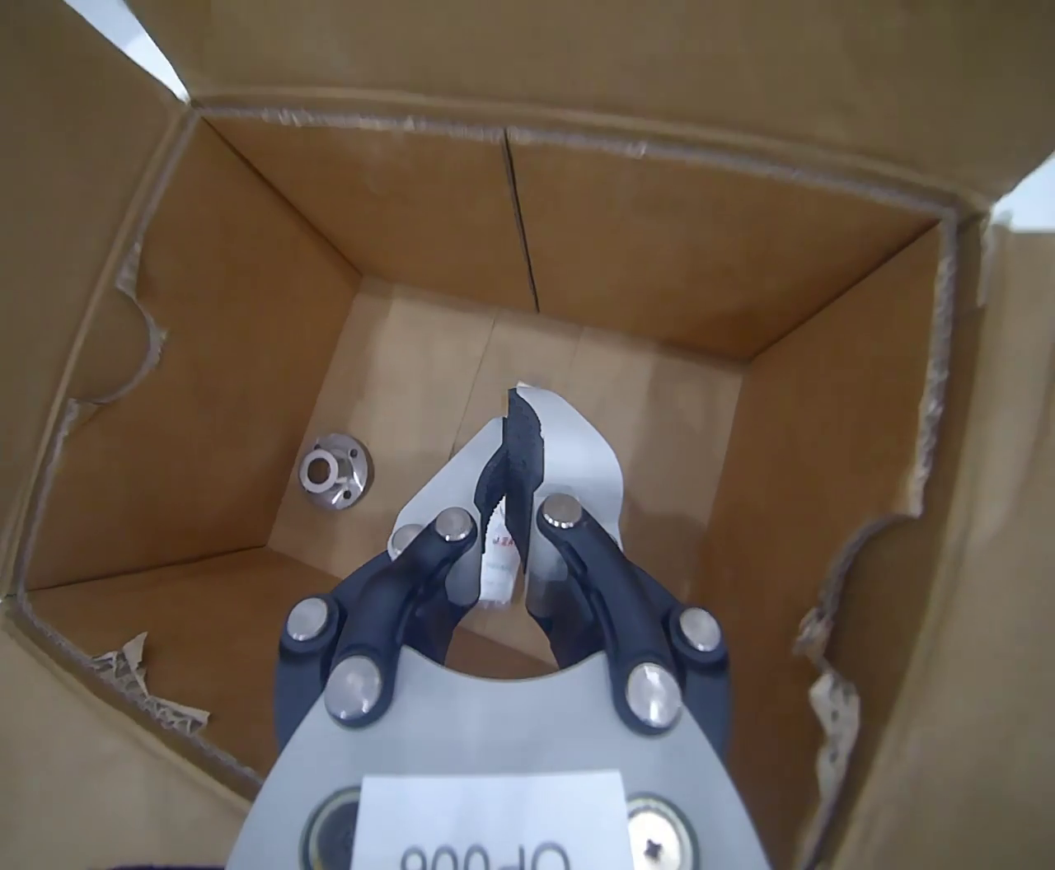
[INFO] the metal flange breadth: 0.048 m
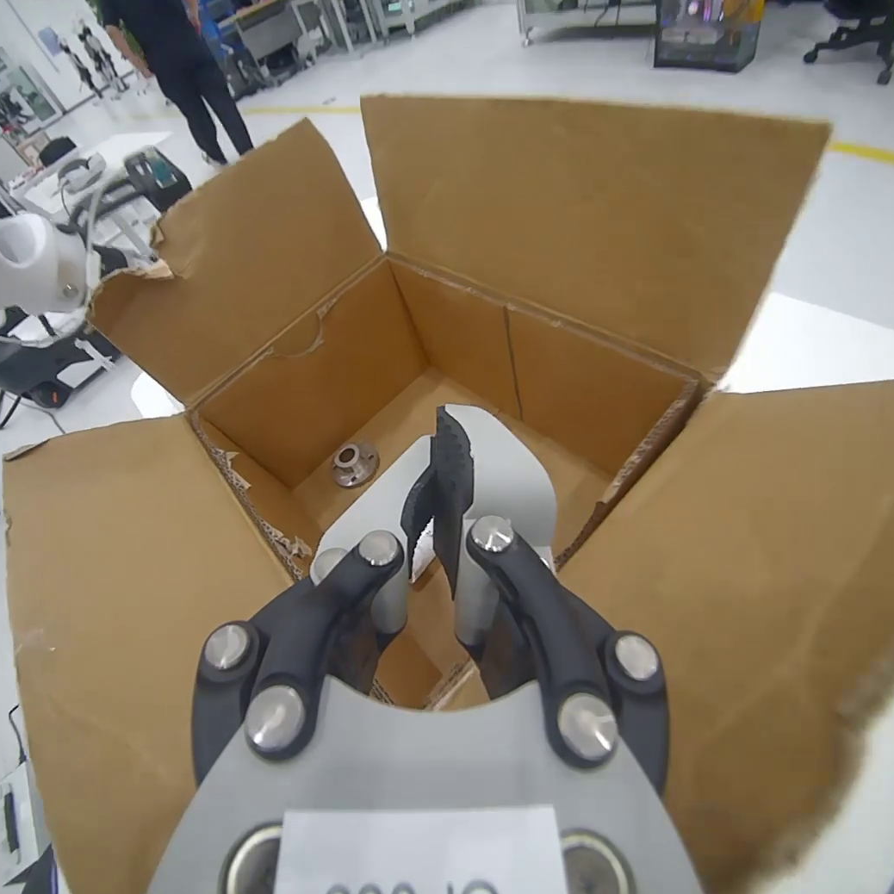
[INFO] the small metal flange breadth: 0.047 m
